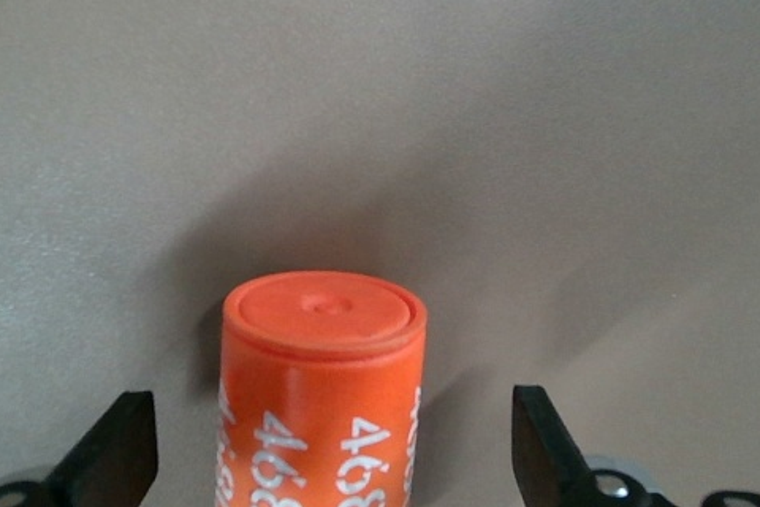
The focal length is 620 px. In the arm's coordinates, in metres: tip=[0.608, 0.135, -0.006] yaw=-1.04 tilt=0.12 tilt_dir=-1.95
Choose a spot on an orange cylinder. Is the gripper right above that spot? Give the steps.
Orange cylinder: at (320, 411)
Spot straight below the gripper: (336, 403)
Error right in the image ≈ -0.003 m
Error up in the image ≈ 0.021 m
Image right, in the arm's axes = (cos(yaw), sin(yaw)) = (cos(-1.04), sin(-1.04)) = (0.506, -0.862)
Image up, in the arm's axes = (-sin(yaw), cos(yaw)) = (0.862, 0.506)
Move = error right × image right + error up × image up = -0.003 × (0.506, -0.862) + 0.021 × (0.862, 0.506) = (0.017, 0.013) m
New position = tip + move = (0.608, 0.135) + (0.017, 0.013) = (0.625, 0.148) m
Length of the move = √(0.017² + 0.013²) = 0.021 m
Lined up (within 0.02 m)? 0.021 ≥ 0.02, so no
